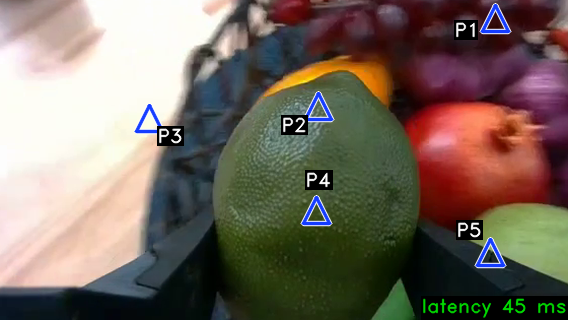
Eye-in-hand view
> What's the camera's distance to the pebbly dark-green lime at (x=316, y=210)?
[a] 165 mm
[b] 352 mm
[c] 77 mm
c
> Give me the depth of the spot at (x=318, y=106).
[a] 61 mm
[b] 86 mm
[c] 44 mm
b
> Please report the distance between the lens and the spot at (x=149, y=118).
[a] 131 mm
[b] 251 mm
b
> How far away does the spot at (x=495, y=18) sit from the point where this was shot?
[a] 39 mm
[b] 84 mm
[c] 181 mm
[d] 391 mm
c
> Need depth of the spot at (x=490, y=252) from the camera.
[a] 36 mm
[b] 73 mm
b
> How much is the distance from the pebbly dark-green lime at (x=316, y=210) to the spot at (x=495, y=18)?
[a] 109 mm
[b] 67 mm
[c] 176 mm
c
